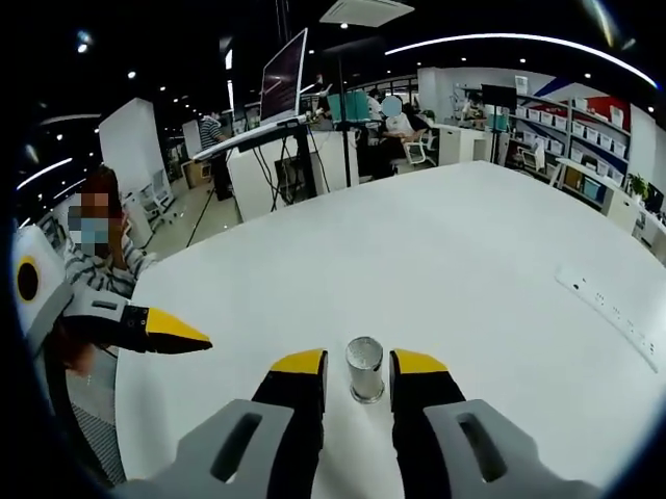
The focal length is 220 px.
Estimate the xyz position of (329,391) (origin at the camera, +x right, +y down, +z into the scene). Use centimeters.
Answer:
(-1.3, 10.3, 14.2)

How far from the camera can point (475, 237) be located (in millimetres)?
289

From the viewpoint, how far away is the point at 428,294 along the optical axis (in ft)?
0.700

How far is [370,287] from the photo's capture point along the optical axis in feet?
0.758

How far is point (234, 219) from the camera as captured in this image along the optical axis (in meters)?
2.195

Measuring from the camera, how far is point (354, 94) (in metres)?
1.322

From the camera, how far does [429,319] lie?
0.617 feet

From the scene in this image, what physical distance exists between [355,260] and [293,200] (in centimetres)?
221.5

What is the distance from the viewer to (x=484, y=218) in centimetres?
33.3

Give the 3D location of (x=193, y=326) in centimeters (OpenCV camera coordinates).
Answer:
(-17.4, 8.3, 19.6)

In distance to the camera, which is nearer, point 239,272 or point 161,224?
point 239,272

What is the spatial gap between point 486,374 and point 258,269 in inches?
10.97

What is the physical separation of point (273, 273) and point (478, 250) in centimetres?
27.3

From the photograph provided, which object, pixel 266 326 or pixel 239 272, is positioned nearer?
pixel 266 326

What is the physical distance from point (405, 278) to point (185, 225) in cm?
301.9

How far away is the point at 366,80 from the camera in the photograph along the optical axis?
4.218m

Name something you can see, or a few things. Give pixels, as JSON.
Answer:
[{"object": "person", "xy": [94, 239]}]

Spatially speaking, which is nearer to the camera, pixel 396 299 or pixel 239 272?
pixel 396 299
